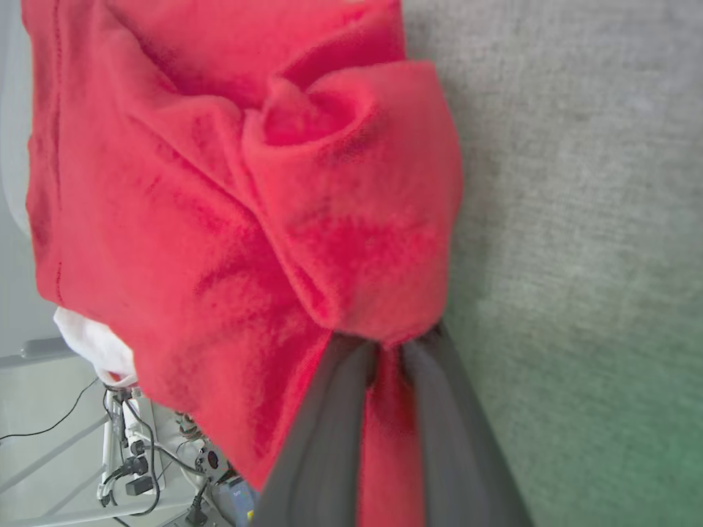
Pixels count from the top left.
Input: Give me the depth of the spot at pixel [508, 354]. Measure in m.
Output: 0.086m
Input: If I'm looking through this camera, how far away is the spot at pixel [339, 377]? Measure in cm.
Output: 7.3cm
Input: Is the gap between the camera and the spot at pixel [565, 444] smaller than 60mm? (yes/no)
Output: no
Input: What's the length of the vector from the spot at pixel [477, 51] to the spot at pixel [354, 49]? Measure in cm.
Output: 2.9cm
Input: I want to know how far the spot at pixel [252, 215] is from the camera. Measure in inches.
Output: 3.9in
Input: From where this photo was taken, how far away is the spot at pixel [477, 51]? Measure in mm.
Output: 81mm
